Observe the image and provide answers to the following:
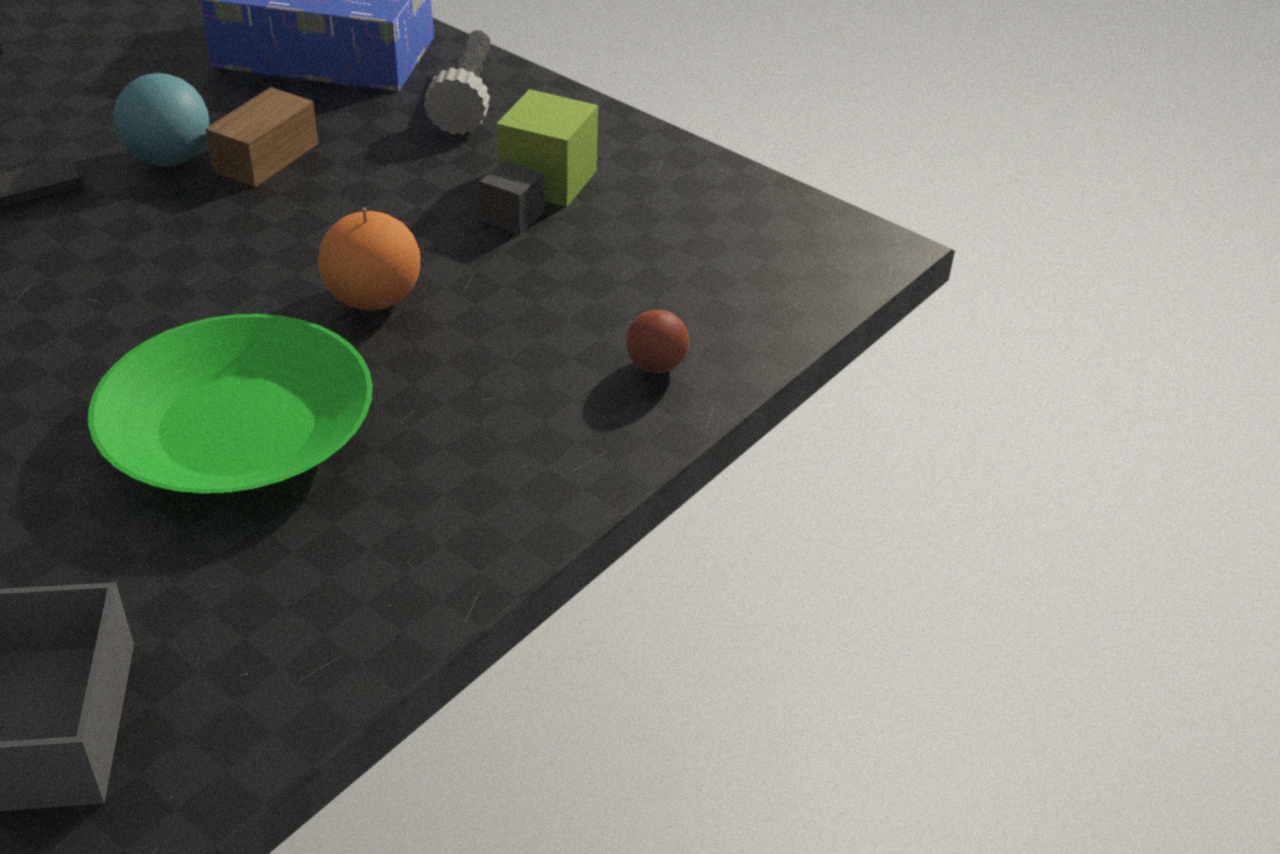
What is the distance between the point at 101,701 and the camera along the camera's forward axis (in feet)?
2.225

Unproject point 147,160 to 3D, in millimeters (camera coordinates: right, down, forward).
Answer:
(-359, -194, 1063)

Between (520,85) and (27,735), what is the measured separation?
2.261ft

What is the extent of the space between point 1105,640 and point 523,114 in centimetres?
105.7

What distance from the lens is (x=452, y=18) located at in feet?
9.536

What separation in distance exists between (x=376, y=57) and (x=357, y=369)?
389 millimetres

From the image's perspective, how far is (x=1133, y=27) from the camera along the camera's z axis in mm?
2991

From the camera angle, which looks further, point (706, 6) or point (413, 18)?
point (706, 6)

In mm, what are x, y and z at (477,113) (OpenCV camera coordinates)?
(-125, -242, 1124)

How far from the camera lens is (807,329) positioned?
0.966 meters

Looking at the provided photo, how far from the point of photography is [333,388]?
0.885m

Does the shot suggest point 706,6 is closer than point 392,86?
No

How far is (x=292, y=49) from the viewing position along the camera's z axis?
1178 millimetres

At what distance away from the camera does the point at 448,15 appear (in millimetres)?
2916

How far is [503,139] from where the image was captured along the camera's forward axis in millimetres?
1051

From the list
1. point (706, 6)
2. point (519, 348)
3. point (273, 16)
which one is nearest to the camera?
point (519, 348)

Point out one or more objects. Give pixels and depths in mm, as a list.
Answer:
- cube (551,142): 1037 mm
- ball (161,120): 1041 mm

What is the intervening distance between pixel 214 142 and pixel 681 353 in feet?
1.328
